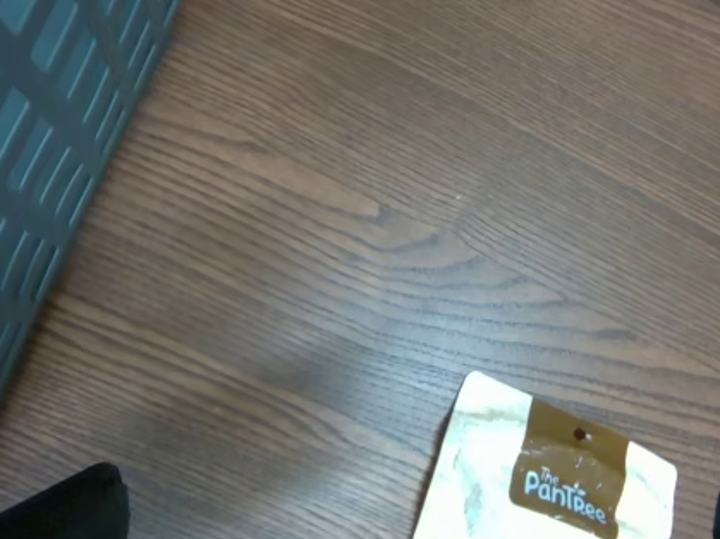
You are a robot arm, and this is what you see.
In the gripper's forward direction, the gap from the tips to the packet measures 17.5 centimetres.
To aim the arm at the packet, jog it 8.2 centimetres to the right and 18.0 centimetres down.
